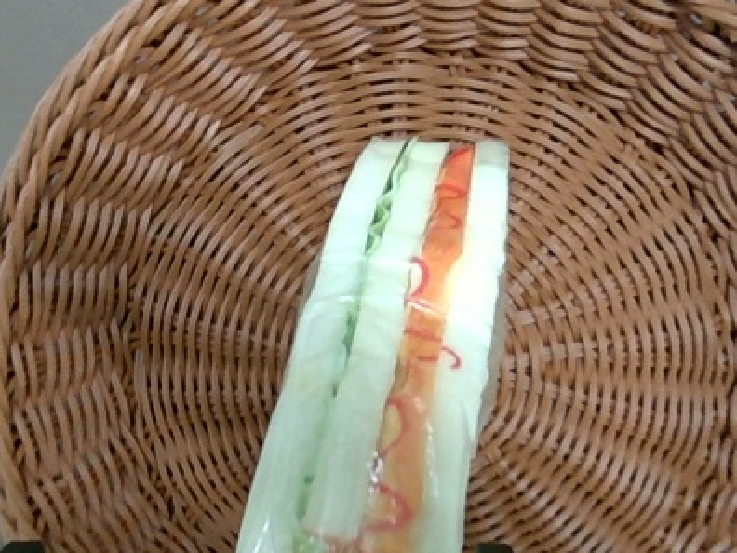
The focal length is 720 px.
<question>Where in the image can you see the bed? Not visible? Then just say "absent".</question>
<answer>absent</answer>
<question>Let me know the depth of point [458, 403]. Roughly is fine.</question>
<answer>17 centimetres.</answer>
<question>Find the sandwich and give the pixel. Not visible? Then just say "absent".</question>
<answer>[378, 404]</answer>
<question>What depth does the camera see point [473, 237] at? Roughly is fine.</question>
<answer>20 centimetres.</answer>
